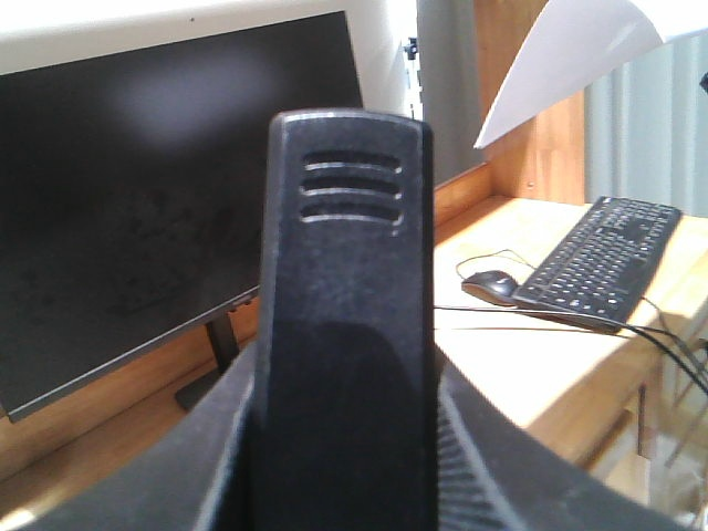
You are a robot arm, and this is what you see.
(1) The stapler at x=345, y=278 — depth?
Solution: 9.6 centimeters
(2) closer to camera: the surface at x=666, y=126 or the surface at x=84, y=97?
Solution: The surface at x=84, y=97
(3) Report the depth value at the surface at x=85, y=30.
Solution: 108.5 centimeters
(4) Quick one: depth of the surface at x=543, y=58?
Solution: 37.1 centimeters
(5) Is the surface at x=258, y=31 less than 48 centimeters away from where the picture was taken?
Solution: No
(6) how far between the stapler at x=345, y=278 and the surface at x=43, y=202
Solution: 51.8 centimeters
